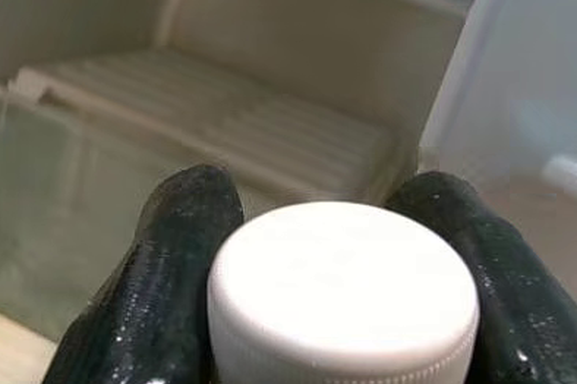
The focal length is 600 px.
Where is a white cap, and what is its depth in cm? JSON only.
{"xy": [341, 308], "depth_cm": 5.9}
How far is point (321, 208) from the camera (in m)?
0.074
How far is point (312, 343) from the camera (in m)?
0.055
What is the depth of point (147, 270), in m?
0.066
